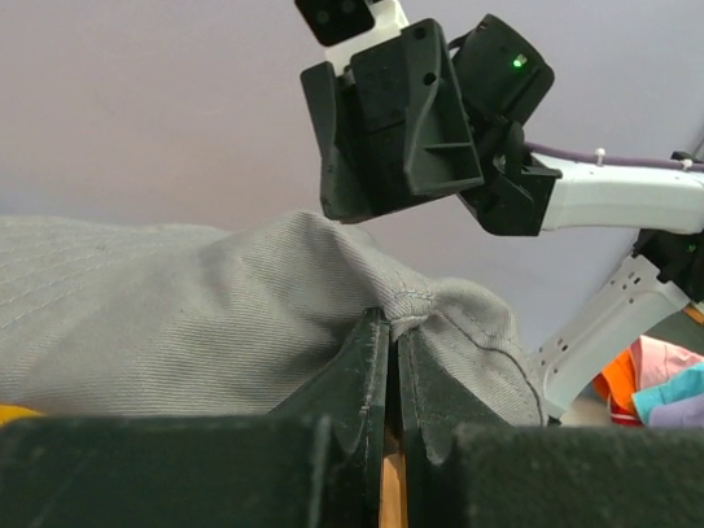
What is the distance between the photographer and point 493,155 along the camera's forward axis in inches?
16.12

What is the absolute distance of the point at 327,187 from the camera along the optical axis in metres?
0.29

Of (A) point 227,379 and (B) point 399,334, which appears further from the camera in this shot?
(A) point 227,379

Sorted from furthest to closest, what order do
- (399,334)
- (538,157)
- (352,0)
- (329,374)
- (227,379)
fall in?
(538,157) → (352,0) → (227,379) → (399,334) → (329,374)

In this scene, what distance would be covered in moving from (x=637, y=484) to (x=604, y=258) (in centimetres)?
98.2

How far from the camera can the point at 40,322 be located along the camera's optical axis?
0.497ft

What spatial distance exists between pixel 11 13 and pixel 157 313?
723 millimetres

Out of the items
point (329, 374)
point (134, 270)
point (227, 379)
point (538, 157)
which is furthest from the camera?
point (538, 157)

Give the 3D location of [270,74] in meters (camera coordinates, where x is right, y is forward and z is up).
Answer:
(-0.106, 0.742, 0.249)

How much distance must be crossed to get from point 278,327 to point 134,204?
2.445 feet

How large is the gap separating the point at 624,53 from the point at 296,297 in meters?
0.77

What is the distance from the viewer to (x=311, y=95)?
341mm

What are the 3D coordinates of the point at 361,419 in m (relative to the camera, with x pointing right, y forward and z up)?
(0.001, 0.077, -0.021)

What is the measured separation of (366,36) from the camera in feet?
1.17

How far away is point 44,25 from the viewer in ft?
2.30

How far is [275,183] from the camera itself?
81.8 cm

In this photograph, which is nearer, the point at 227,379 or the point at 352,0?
the point at 227,379

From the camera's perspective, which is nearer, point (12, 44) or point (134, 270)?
point (134, 270)

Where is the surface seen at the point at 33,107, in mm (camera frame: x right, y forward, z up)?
(-412, 750, 204)

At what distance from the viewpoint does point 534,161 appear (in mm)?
453

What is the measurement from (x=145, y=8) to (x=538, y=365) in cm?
63.4

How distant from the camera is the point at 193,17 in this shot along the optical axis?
704 mm

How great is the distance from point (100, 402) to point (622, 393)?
96.7 cm
